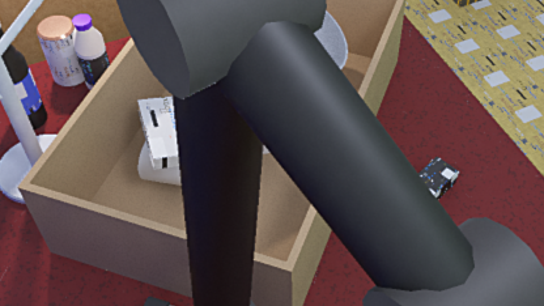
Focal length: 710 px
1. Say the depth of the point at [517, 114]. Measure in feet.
Around 8.4ft
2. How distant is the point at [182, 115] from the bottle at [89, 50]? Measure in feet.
Around 2.9ft
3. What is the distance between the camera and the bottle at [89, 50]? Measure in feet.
Around 4.2ft
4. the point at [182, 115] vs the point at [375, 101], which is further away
The point at [375, 101]
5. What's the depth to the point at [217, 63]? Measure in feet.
Around 1.2ft
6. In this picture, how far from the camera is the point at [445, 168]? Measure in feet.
Around 3.9ft
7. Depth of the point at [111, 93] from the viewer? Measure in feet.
Around 3.8ft
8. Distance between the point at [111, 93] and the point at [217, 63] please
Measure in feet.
Around 2.7ft
